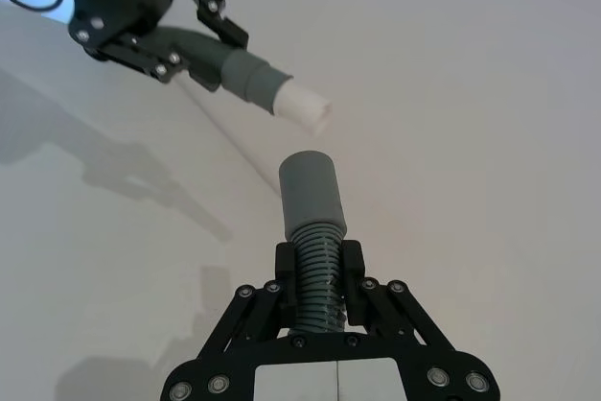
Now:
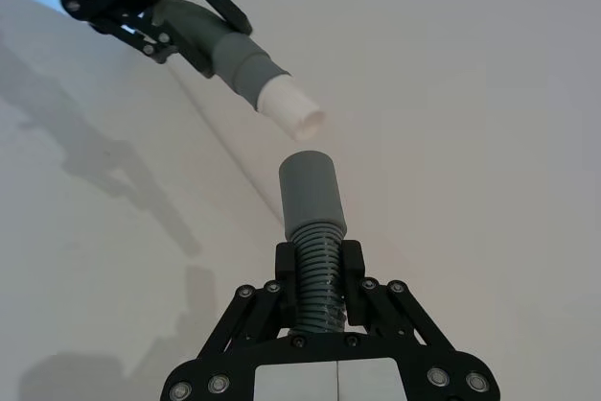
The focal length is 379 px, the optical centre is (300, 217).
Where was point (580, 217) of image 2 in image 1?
[581, 181]
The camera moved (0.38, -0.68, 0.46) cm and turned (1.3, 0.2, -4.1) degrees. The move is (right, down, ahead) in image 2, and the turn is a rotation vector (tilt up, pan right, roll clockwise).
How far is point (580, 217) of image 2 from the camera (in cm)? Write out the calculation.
In image 1: (581, 181)
Lens distortion: small
Without the rotation = (581, 181) rotated by (-1.3, -0.2, 4.1) degrees = (580, 210)
Disparity in y = 210 − 217 = -7 px, too small to triangulate
Estimated depth ≈ 35.9 cm
